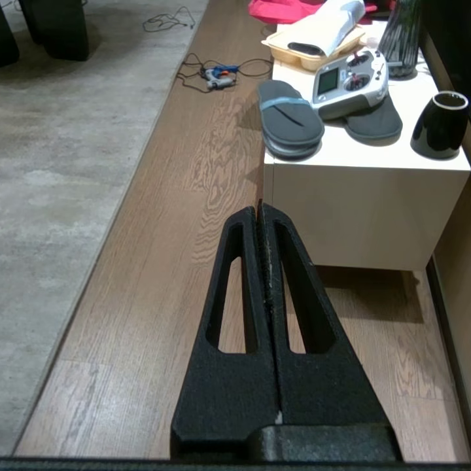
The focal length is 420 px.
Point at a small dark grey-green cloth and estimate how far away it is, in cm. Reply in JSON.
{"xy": [292, 125], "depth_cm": 83.0}
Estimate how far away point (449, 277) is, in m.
0.965
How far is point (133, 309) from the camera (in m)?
1.081
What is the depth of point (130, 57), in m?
2.080
